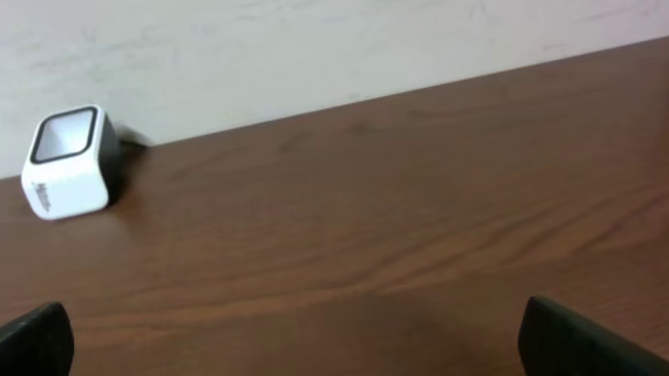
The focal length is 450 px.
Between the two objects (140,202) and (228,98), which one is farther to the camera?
(228,98)

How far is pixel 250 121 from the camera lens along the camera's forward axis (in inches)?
23.88

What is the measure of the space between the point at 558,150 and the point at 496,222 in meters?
0.132

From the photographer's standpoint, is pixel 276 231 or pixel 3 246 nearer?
pixel 276 231

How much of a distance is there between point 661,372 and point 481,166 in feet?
1.282

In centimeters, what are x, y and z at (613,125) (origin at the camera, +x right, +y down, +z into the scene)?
(28.0, -6.4, 47.6)

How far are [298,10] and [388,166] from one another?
0.233 m

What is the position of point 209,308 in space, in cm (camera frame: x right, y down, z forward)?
(-9.6, 9.2, 33.5)

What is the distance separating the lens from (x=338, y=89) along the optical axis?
0.604 metres

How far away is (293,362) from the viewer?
0.939 feet

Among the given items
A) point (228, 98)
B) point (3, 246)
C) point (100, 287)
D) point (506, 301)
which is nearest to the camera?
point (506, 301)

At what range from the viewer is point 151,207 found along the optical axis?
1.536ft

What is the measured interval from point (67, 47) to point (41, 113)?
101 mm

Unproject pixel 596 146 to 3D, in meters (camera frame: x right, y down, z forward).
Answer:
(0.248, -0.040, 0.447)

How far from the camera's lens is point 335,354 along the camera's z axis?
0.288 metres

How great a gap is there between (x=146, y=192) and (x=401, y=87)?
0.361m

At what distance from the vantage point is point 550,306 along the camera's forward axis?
9.1cm

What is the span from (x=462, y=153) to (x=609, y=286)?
196 mm

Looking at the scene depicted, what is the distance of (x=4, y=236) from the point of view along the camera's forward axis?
0.460 metres

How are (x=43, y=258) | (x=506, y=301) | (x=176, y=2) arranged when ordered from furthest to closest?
(x=176, y=2) > (x=43, y=258) > (x=506, y=301)

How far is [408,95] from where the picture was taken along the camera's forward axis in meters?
0.612

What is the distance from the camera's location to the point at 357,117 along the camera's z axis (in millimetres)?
578

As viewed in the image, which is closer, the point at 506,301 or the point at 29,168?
the point at 506,301
